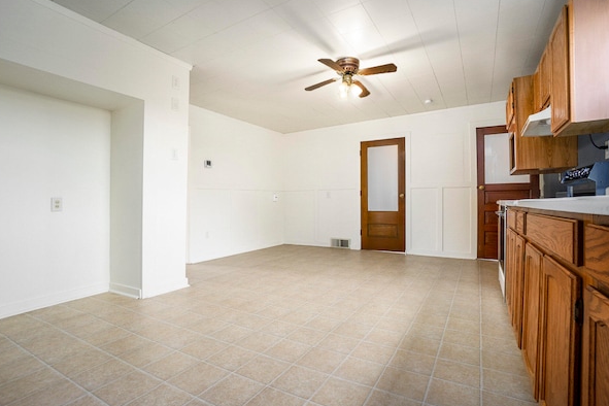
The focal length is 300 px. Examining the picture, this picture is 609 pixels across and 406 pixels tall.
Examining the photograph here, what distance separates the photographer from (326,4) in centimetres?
242

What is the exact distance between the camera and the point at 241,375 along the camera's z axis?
1744 millimetres

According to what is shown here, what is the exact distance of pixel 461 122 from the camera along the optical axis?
504cm

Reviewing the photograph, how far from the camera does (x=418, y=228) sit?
5.43 m

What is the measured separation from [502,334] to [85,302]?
12.5 ft

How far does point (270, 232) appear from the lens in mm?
6651

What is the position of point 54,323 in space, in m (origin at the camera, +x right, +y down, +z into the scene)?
(-2.08, 1.00, 2.55)

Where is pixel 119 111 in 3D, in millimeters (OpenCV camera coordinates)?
(-2077, -1023, 3433)

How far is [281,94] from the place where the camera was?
4.45 m

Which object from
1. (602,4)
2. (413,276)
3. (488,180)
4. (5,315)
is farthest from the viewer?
(488,180)

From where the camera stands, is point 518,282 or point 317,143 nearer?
point 518,282

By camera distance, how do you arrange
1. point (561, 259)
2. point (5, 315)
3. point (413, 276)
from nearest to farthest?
point (561, 259) → point (5, 315) → point (413, 276)

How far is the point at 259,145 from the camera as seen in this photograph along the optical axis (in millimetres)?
6364

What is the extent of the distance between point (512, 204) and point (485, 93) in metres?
3.25

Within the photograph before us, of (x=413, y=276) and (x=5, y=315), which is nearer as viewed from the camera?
(x=5, y=315)

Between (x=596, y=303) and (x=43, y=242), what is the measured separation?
3985 millimetres

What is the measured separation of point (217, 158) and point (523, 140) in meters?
4.48

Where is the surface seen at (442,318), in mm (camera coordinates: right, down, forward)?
(1181, 989, 2500)

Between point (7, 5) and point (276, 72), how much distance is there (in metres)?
2.33

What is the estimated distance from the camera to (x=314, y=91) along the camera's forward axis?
4.31 metres

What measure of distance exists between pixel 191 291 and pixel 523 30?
13.9 feet

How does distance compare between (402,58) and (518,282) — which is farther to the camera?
(402,58)

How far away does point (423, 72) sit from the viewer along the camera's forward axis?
368 cm
